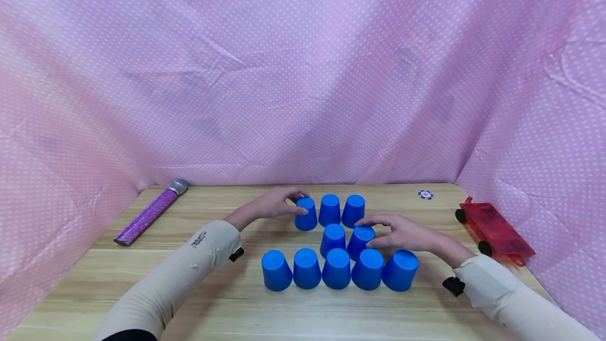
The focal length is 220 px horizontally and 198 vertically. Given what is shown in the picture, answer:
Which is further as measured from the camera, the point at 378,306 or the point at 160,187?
the point at 160,187

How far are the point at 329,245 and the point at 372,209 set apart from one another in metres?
0.199

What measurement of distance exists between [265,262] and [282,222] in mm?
176

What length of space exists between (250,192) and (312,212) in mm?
260

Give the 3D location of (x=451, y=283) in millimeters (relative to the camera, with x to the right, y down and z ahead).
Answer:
(262, 225, 396)

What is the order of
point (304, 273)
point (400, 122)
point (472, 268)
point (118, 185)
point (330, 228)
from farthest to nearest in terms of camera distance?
point (118, 185), point (400, 122), point (330, 228), point (304, 273), point (472, 268)

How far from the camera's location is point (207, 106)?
56.4 centimetres

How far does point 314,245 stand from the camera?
0.526 m

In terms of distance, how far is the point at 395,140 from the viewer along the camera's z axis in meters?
0.572

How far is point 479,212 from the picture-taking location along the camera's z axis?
538 millimetres

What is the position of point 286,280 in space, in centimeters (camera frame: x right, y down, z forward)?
(-4.0, 24.3, 43.9)

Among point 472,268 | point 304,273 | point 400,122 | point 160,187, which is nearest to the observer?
point 472,268

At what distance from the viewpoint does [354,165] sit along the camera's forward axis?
65.8 cm

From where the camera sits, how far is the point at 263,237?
0.554m

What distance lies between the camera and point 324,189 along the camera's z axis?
68.9 cm

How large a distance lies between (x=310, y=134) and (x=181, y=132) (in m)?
0.358

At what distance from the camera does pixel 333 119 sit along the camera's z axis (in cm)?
53.6

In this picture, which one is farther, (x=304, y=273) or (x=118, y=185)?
(x=118, y=185)

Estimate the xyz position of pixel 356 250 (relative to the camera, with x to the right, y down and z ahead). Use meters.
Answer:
(0.106, 0.186, 0.461)

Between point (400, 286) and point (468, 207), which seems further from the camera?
point (468, 207)

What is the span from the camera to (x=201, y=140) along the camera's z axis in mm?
623

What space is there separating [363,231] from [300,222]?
0.559 feet

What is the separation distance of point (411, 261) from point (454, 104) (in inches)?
16.62
